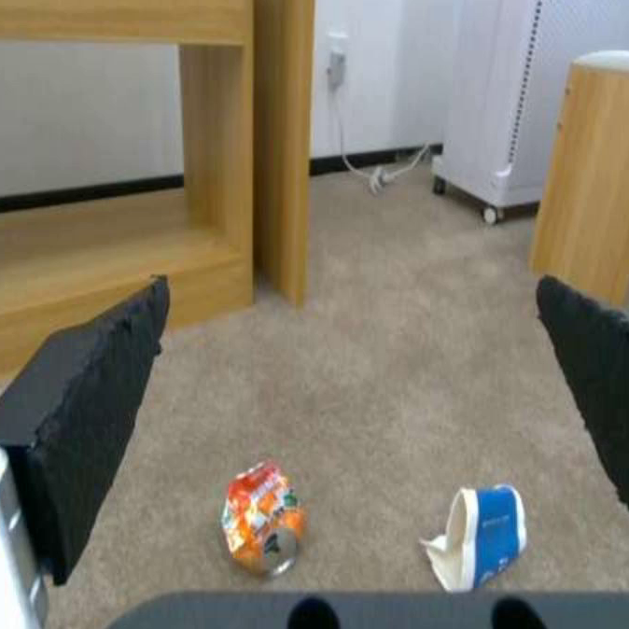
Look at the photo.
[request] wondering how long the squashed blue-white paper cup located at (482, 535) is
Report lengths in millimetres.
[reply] It measures roughly 130 mm.
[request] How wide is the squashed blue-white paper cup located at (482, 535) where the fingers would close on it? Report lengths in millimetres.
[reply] 92 mm
